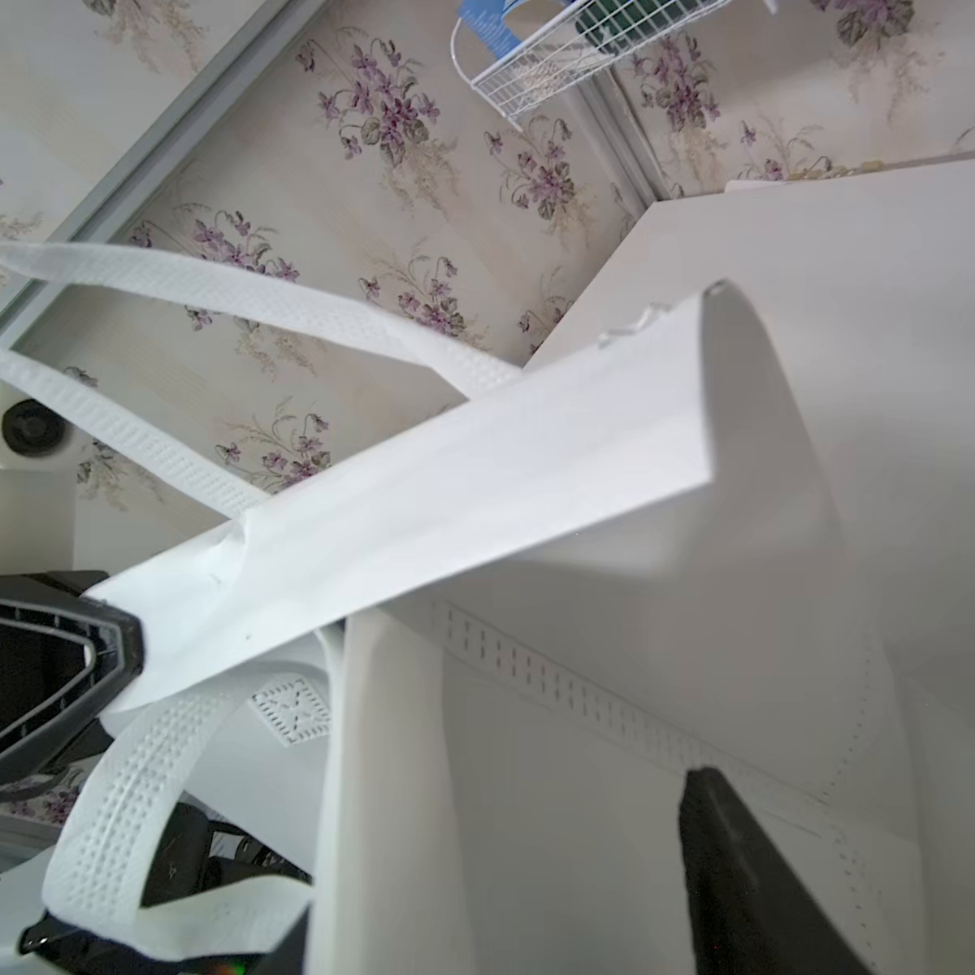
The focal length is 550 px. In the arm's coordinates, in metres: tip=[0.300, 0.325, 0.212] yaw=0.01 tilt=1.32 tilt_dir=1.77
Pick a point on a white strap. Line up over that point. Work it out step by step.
White strap: pixel (93, 871)
Where the gripper would land: (874, 955)
Error right in the picture ≈ -0.157 m
Error up in the picture ≈ 0.007 m
Picture right, in the arm's axes = (cos(yaw), sin(yaw)) = (cos(0.01), sin(0.01)) = (1.000, 0.010)
Picture up, in the arm's axes = (-sin(yaw), cos(yaw)) = (-0.010, 1.000)
Move = error right · picture right + error up · picture up = -0.157 · (1.000, 0.010) + 0.007 · (-0.010, 1.000) = (-0.157, 0.005) m
Target = tip + move = (0.300, 0.325) + (-0.157, 0.005) = (0.143, 0.330) m
Distance to move = √((-0.157)² + 0.005²) = 0.157 m
Already lined up (within 0.02 m)? 0.157 ≥ 0.02, so no
